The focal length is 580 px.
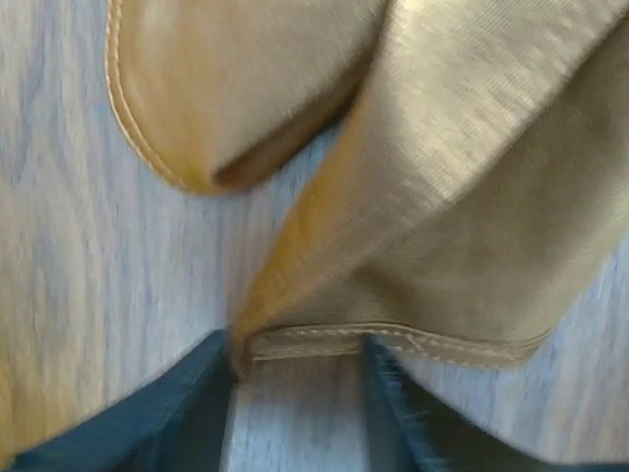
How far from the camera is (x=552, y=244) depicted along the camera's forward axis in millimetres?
123

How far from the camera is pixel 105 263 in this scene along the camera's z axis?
0.156 meters

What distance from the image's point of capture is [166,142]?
122 mm

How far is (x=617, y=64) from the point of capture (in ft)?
0.358

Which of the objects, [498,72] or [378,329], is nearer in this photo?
[498,72]

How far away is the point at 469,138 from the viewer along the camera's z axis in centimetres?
9.0

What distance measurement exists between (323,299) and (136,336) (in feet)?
0.185

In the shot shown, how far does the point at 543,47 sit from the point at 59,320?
0.450 ft

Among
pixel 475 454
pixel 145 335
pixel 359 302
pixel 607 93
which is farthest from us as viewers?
pixel 145 335

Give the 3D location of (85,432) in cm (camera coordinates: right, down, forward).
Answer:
(-3.3, 2.8, 8.4)

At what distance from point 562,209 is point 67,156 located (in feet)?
0.398

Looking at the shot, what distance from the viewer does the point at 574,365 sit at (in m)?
0.147

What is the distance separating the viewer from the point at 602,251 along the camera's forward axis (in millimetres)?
124

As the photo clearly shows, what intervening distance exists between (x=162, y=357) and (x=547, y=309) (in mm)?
100

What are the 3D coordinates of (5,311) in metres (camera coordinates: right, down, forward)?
(-0.085, 0.021, 0.161)

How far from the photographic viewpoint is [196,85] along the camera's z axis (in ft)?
0.371

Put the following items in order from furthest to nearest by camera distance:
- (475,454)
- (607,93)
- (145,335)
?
(145,335) → (607,93) → (475,454)

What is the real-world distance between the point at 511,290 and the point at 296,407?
6.5 cm

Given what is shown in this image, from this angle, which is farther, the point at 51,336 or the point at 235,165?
the point at 51,336

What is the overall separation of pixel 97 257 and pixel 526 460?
12.1cm

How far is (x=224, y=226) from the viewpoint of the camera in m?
0.151

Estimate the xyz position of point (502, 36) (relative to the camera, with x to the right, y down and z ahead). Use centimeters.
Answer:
(2.9, -3.1, 9.0)

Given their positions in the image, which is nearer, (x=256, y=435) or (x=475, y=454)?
(x=475, y=454)
